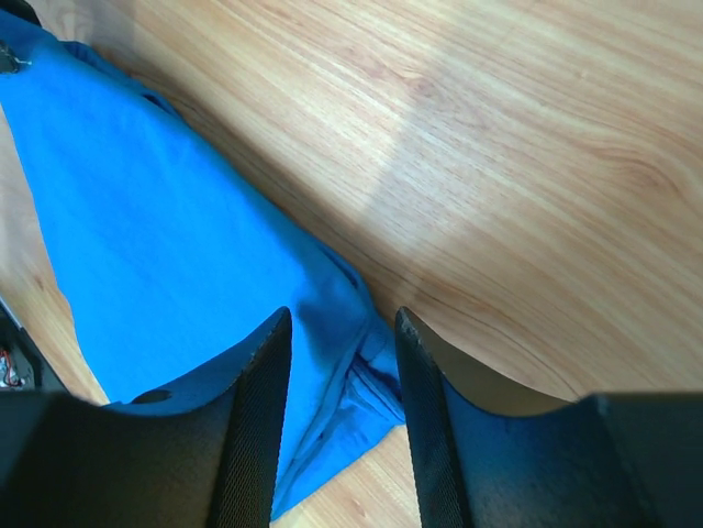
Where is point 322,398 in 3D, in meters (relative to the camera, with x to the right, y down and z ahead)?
(-0.009, 0.052, 0.162)

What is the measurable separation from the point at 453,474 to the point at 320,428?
11.8cm

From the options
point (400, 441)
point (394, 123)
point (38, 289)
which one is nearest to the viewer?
point (394, 123)

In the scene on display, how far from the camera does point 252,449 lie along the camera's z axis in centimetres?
8.3

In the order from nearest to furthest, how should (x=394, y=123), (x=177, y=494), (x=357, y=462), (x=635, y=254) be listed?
(x=177, y=494) < (x=635, y=254) < (x=394, y=123) < (x=357, y=462)

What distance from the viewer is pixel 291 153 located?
168 mm

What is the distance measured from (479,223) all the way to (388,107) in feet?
0.156

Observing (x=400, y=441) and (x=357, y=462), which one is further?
(x=357, y=462)

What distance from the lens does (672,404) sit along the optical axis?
1.31 inches

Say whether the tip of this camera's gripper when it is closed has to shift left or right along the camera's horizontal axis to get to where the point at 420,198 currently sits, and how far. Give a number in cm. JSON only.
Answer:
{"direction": "right", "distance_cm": 2.5}

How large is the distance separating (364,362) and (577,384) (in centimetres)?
7.1

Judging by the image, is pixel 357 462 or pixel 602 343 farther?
pixel 357 462

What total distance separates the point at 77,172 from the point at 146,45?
0.072 m

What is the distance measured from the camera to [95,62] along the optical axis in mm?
213

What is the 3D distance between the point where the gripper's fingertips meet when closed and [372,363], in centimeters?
2.3

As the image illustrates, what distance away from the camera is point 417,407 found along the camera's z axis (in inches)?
3.91

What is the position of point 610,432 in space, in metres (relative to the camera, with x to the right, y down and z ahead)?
(0.020, 0.013, 0.032)

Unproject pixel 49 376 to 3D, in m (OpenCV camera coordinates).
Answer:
(-0.333, 0.129, 0.472)

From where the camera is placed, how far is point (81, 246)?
9.60 inches

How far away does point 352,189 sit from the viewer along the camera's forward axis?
0.511 ft

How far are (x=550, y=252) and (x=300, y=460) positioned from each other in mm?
140

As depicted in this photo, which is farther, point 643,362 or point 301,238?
point 301,238

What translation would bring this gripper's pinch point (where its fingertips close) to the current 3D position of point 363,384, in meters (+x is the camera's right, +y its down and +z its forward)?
(0.007, 0.026, 0.011)

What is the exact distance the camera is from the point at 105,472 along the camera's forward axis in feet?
0.131

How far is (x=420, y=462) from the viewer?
0.097 metres

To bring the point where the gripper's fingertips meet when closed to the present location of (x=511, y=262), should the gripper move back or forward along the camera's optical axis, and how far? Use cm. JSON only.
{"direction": "back", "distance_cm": 2.1}

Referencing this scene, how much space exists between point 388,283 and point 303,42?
91 millimetres
